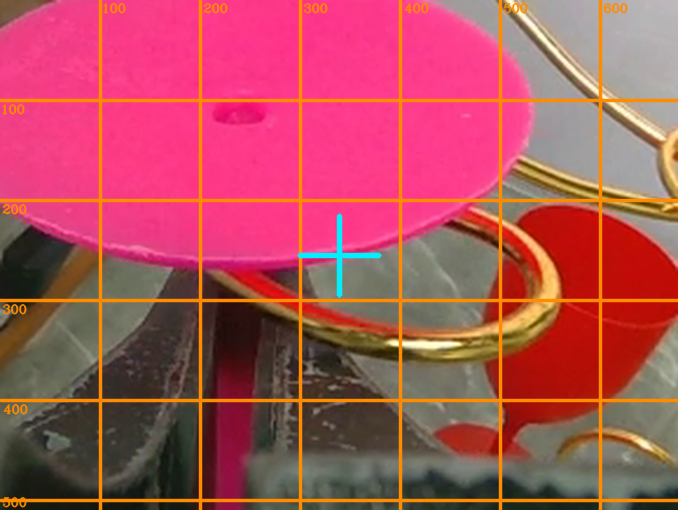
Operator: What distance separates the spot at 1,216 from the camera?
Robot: about 24 inches
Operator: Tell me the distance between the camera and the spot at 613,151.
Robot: about 31 inches
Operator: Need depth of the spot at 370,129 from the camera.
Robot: about 4 inches
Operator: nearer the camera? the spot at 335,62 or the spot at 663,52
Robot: the spot at 335,62
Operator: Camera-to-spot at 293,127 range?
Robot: about 4 inches
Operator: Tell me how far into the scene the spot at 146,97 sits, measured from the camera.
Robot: about 4 inches
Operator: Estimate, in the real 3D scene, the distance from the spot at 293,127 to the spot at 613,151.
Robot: about 29 inches
